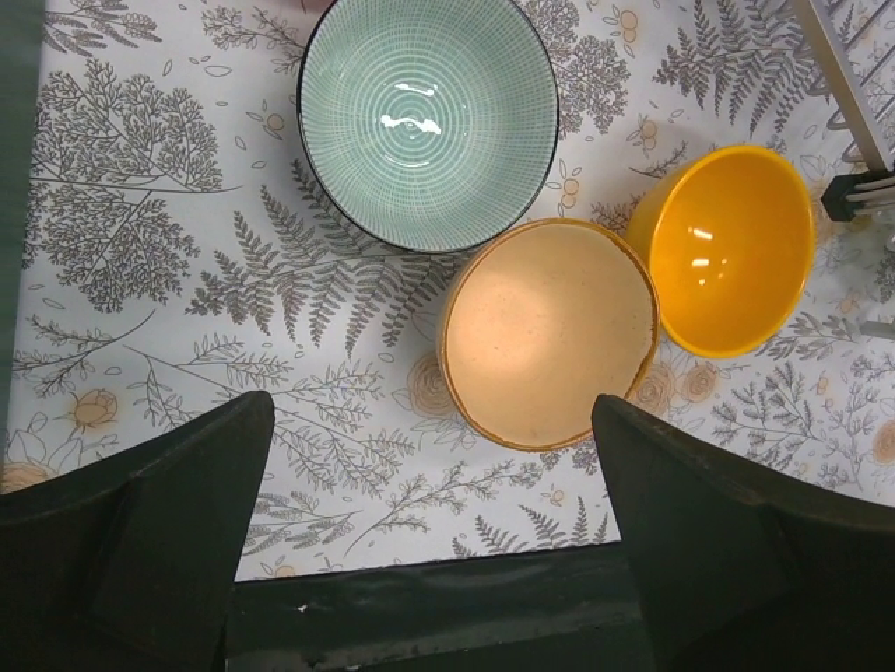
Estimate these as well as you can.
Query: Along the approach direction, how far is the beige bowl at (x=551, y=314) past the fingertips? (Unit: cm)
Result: 12.8 cm.
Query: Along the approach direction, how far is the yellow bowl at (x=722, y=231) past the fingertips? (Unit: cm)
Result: 17.3 cm.
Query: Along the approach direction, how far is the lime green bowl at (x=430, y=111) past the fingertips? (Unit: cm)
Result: 16.6 cm.
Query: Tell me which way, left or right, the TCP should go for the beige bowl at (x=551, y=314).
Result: Right.
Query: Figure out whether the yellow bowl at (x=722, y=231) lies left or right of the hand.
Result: Right.
